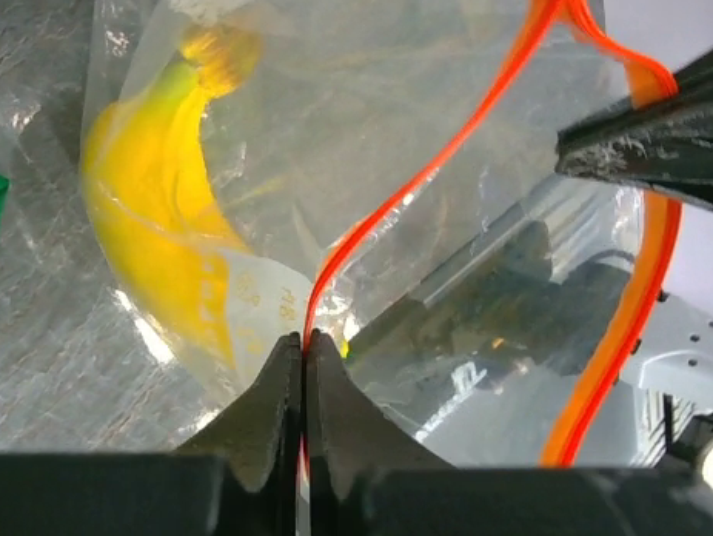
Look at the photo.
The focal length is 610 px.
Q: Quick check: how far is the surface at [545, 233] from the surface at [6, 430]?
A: 511 mm
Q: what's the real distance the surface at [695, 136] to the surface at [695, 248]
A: 651 mm
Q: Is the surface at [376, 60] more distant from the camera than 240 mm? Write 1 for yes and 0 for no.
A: 1
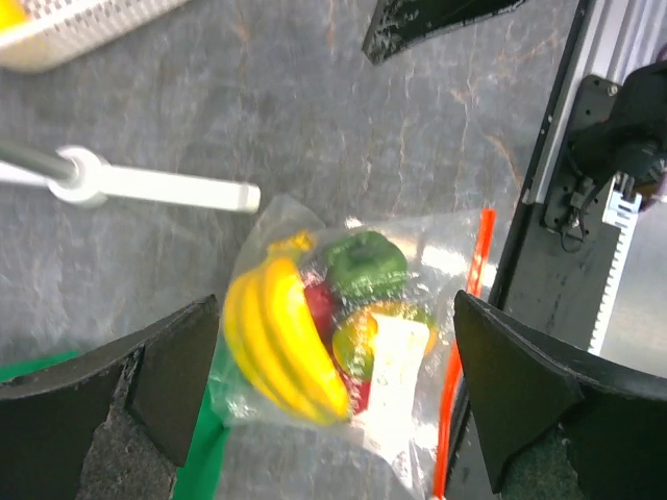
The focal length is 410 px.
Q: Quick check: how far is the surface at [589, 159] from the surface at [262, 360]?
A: 406 mm
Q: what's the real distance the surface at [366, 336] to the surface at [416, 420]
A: 85 mm
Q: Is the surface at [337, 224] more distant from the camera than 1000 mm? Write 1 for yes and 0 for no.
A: 0
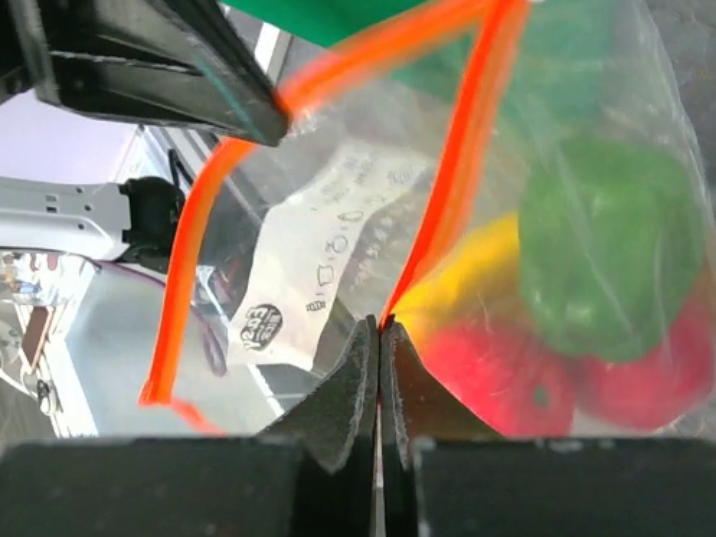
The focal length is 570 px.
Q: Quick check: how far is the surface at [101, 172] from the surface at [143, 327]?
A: 256 mm
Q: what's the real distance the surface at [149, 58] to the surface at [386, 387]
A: 157 mm
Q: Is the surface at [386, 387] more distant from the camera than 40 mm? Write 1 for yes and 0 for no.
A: 1
